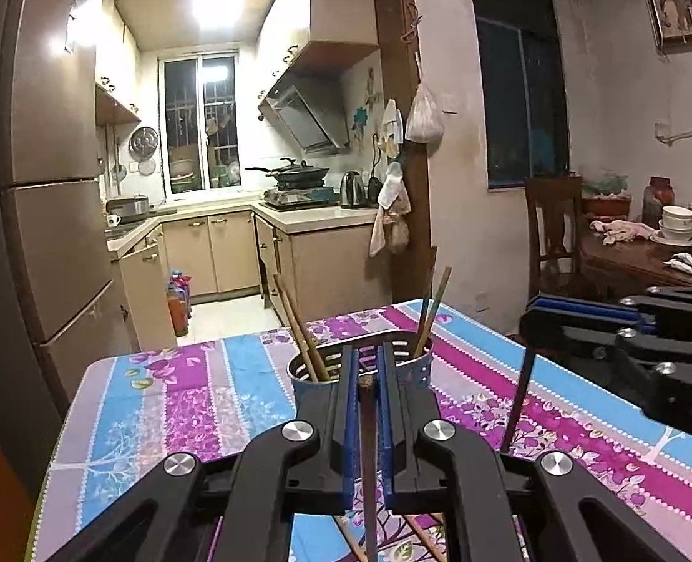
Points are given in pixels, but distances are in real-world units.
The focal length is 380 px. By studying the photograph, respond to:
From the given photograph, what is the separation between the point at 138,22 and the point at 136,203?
1424 mm

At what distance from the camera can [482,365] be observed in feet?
1.914

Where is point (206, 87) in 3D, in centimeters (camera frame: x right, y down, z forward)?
(-134.8, -180.6, 314.9)

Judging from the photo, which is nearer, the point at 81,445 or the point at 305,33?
the point at 81,445

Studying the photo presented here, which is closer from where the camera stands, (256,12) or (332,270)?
(332,270)

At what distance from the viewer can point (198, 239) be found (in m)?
2.977

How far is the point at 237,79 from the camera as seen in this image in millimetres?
3217

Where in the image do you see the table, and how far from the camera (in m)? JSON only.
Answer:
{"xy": [166, 410], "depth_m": 0.511}

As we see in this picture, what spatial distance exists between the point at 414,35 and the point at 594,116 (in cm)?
138.4

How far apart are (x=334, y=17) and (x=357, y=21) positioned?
0.124 meters

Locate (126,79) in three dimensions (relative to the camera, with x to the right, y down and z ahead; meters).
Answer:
(-1.665, -1.460, 2.239)

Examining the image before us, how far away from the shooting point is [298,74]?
213.4 centimetres

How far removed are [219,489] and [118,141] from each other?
3.663 meters

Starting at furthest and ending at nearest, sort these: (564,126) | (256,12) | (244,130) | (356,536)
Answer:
(244,130) > (256,12) > (564,126) > (356,536)

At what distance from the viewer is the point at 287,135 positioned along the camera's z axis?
3284 mm

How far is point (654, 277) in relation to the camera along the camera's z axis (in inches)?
32.48

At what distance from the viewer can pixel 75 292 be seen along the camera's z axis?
83.5 centimetres

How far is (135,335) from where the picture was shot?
1620 mm
